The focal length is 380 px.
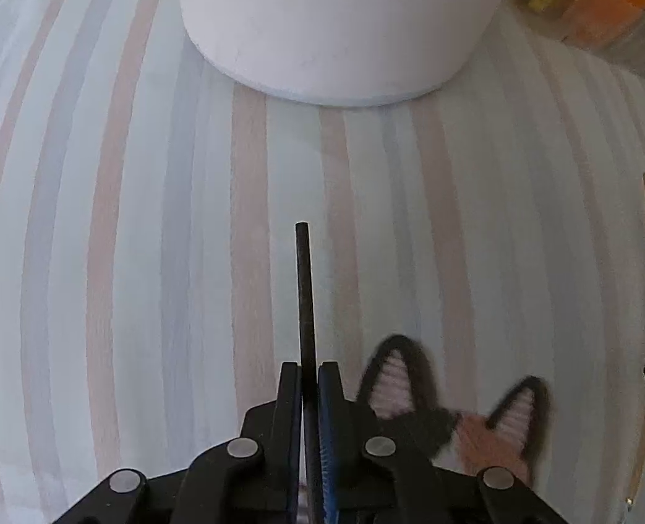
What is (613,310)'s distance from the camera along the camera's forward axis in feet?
0.570

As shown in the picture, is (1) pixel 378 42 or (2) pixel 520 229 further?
(2) pixel 520 229

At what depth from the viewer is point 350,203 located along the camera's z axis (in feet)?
0.546

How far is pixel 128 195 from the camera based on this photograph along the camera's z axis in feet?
0.513

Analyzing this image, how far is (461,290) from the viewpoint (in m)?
0.165

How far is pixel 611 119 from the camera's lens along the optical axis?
204 mm

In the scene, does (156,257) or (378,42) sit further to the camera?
(156,257)

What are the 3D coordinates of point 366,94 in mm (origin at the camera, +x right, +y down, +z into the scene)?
(20, -77, 161)

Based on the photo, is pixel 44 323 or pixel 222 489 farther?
pixel 44 323

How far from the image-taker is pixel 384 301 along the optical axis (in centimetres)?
16.0

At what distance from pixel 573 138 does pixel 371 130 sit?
0.450ft

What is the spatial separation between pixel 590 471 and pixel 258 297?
0.214 meters

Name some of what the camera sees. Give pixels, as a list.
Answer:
- thin black chopstick (307,299)

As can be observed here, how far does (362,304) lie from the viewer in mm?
158

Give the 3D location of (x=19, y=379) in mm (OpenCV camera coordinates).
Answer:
(-147, 56, 134)

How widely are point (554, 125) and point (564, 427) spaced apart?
0.176m

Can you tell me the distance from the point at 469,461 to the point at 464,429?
1.7 centimetres

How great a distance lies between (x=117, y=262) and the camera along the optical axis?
15.0cm
